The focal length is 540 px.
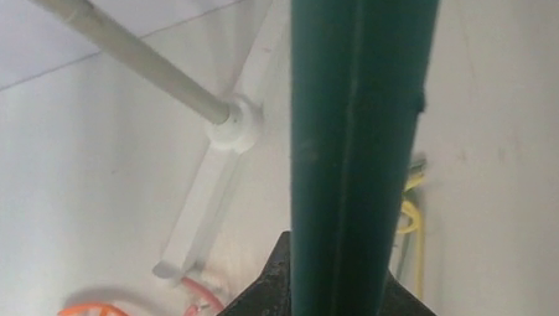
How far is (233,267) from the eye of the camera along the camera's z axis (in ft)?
1.80

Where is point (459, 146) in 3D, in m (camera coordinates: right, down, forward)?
(0.167, -0.010, 0.481)

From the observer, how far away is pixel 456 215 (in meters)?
0.46

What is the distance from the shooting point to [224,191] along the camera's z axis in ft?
1.91

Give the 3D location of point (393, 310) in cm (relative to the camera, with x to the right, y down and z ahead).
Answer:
(2.0, 2.6, 8.9)

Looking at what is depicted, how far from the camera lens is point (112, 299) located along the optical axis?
1.987ft

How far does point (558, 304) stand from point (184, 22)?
0.53 metres

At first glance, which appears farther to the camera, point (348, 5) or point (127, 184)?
point (127, 184)

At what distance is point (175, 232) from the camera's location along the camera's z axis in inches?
22.64

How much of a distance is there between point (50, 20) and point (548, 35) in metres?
0.56

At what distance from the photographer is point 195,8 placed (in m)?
0.67

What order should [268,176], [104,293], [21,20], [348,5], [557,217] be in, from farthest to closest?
1. [21,20]
2. [104,293]
3. [268,176]
4. [557,217]
5. [348,5]

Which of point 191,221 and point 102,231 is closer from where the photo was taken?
point 191,221

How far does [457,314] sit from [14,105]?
0.66 metres

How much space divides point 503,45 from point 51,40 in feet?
1.78

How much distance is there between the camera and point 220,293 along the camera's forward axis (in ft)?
1.79

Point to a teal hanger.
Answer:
(365, 108)

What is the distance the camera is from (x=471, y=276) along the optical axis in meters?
0.44
